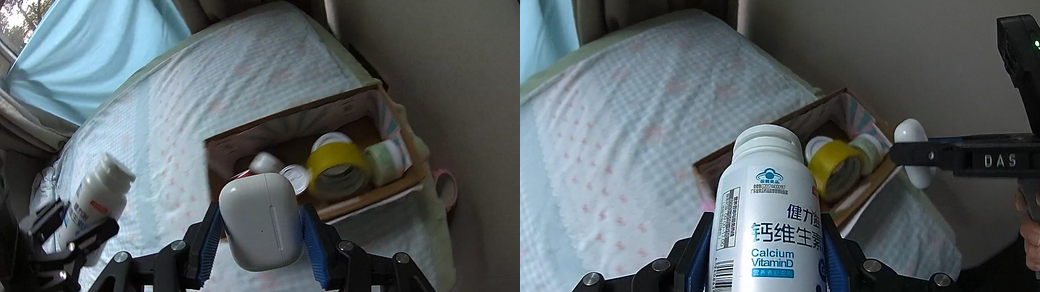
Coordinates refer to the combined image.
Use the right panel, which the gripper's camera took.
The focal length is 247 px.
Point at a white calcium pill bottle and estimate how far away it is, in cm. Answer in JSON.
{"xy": [767, 243], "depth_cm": 8.4}
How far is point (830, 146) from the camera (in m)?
0.39
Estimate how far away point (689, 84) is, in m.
0.50
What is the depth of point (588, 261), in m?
0.29
